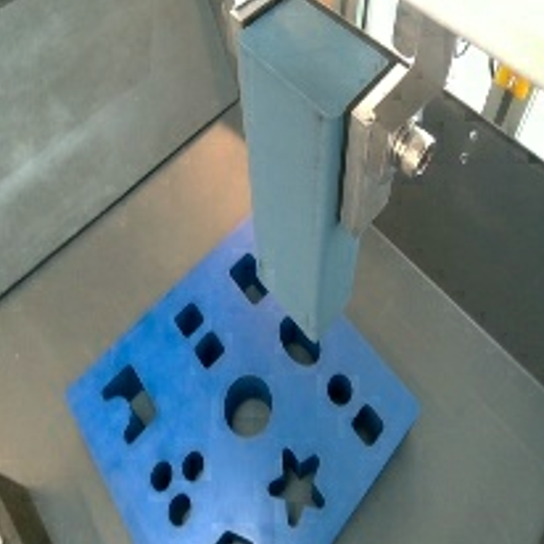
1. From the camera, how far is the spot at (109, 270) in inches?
Around 19.4 inches.
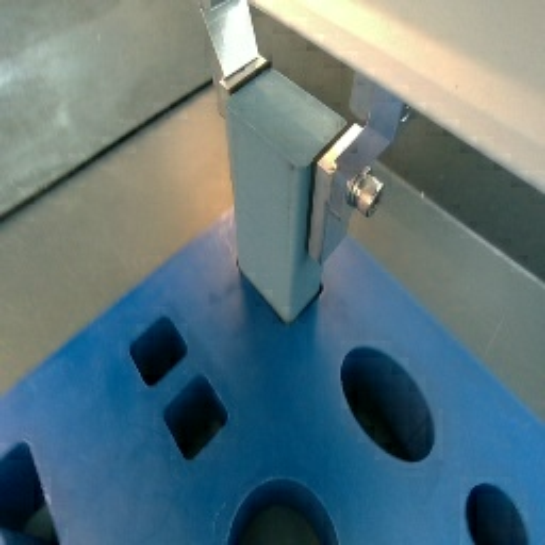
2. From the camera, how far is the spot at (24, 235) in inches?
Around 10.3 inches.
